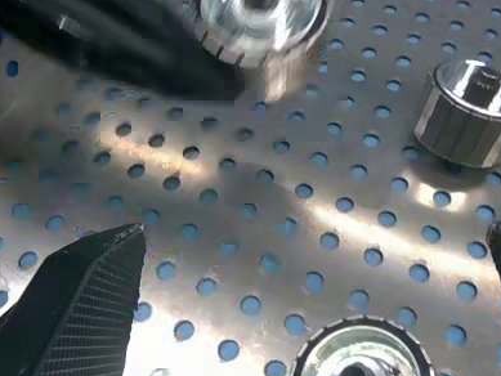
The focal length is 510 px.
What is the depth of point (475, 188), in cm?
18.5
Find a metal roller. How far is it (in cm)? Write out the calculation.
Position in the image: (475, 104)
Edge pixels: (451, 162), (491, 67)
Apparent span = √((491 - 451)² + (162 - 67)²) = 103 px
Physical span ≈ 3.6 cm
Depth = focal length · physical span / apparent span = 510 · 3.6 / 103 = 17.8 cm
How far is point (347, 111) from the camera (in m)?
0.20
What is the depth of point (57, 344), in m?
0.06
